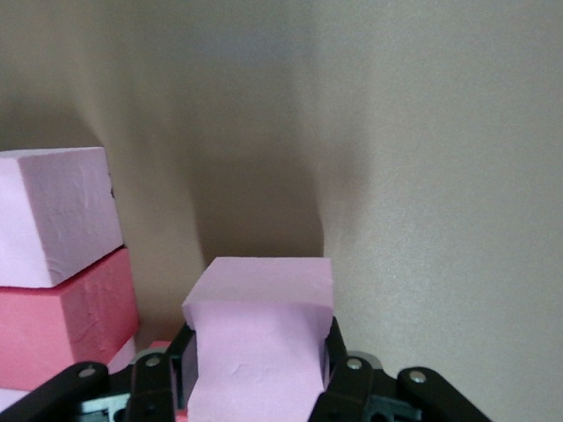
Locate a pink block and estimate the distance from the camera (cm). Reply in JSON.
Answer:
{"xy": [259, 338], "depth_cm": 13.7}

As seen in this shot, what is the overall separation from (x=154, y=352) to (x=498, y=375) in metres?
0.202

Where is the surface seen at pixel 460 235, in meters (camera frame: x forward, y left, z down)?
(0.185, -0.096, 0.011)

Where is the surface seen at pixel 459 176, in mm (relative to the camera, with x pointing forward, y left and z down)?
(177, -91, -20)

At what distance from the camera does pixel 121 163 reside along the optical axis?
19.9 cm

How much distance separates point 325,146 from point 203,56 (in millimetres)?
79

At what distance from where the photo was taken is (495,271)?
188 mm

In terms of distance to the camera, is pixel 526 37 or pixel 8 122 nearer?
pixel 526 37

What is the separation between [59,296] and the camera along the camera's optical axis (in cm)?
16.0

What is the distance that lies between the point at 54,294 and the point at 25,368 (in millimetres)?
49

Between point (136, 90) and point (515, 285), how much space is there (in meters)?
0.237

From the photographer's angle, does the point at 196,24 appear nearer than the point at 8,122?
Yes

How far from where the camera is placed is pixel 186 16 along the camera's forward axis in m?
0.172

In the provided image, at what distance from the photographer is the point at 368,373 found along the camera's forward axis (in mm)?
111

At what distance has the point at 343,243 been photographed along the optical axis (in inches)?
7.68

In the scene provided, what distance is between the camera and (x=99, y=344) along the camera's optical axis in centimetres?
18.9

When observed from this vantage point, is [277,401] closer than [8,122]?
Yes

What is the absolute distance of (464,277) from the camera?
19.1 cm
